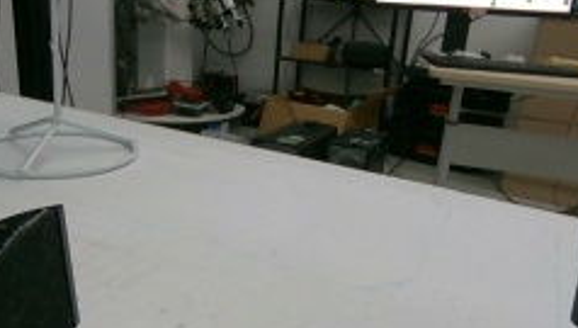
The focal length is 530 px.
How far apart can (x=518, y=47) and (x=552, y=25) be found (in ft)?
1.851

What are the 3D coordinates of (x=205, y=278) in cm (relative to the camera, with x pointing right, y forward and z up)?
(-4.3, 26.6, -5.9)

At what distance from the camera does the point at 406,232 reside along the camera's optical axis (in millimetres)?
348

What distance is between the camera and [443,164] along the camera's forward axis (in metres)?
1.905

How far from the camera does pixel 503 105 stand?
2482mm

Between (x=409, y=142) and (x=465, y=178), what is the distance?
14.77 inches

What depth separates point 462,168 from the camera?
2838 millimetres

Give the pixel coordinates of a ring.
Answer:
(49, 151)

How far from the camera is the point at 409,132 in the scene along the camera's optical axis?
115.52 inches

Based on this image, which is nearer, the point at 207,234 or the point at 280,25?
the point at 207,234

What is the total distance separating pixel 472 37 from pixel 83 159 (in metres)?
2.873

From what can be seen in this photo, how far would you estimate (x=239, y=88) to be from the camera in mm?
3776

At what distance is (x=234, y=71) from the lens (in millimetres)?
3773

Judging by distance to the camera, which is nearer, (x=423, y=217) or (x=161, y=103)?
(x=423, y=217)

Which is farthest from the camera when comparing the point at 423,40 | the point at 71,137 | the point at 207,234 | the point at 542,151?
the point at 423,40

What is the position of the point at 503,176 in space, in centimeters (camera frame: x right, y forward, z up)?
(108.4, 271.6, -6.5)

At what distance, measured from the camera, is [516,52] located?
2.865m

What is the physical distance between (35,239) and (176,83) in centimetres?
321.3
